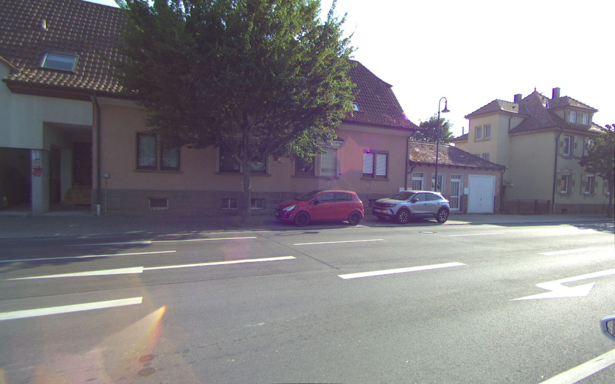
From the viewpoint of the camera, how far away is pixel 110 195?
43.3 ft

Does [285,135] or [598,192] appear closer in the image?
[285,135]

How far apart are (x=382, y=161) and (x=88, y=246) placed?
1505cm

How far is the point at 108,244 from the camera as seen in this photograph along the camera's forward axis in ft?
25.7

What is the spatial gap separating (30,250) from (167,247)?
2795mm

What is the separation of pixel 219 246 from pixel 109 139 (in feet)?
28.8

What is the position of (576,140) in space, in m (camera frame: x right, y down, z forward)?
(21.86, -4.23, 25.88)

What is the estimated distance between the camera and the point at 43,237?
8.55 m

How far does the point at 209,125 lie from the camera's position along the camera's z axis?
12.7 metres

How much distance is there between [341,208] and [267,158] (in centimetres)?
471

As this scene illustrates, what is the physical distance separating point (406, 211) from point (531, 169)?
17.5 m

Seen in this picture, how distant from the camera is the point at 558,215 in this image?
2086cm

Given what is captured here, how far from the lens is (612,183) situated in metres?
28.3

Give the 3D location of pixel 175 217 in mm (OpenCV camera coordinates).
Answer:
(-5585, 929, 13110)

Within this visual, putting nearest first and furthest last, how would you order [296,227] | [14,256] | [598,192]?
[14,256]
[296,227]
[598,192]

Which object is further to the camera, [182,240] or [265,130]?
[265,130]

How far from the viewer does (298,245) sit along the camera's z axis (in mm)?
8050

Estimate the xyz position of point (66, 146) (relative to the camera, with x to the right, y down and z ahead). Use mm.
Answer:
(-11874, -2251, 15356)

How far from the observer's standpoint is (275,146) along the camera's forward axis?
1287 centimetres

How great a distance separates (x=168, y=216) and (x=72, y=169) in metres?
6.78

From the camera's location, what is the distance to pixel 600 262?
22.7ft

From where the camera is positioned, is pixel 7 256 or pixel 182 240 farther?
pixel 182 240

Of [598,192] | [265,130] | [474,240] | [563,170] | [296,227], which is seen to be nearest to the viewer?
[474,240]
